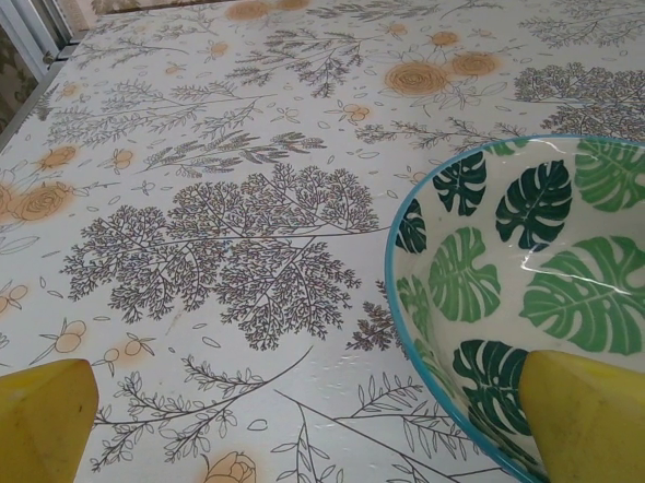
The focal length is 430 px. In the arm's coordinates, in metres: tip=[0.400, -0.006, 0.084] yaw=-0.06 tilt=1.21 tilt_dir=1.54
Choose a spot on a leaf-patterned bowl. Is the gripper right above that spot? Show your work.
Leaf-patterned bowl: pixel (526, 285)
Going straight down, the gripper lands at: (327, 459)
Offset right in the image ≈ 0.080 m
Offset up in the image ≈ 0.054 m
Image right, in the arm's axes = (cos(yaw), sin(yaw)) = (cos(-0.06), sin(-0.06)) = (0.998, -0.060)
Image up, in the arm's axes = (-sin(yaw), cos(yaw)) = (0.060, 0.998)
Move = offset right × image right + offset up × image up = 0.080 × (0.998, -0.060) + 0.054 × (0.060, 0.998) = (0.083, 0.049) m
Goal = tip + move = (0.400, -0.006) + (0.083, 0.049) = (0.483, 0.043) m
Distance to move = √(0.083² + 0.049²) = 0.096 m
Lined up (within 0.02 m)? 0.096 ≥ 0.02, so no
